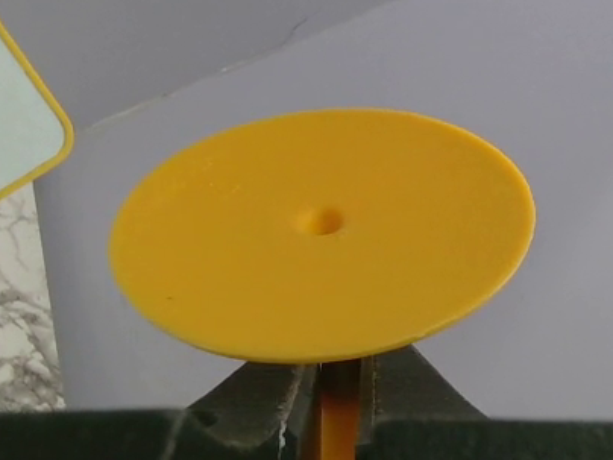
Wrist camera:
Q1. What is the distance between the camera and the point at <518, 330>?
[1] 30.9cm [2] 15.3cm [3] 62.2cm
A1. [3] 62.2cm

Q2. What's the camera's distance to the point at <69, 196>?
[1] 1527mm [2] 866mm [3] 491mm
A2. [2] 866mm

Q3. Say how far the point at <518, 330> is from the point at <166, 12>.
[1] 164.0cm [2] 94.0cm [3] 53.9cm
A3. [3] 53.9cm

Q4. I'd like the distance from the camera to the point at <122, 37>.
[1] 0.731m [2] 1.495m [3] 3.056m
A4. [1] 0.731m

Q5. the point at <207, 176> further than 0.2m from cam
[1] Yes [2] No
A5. [2] No

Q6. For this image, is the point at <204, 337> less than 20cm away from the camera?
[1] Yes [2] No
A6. [1] Yes

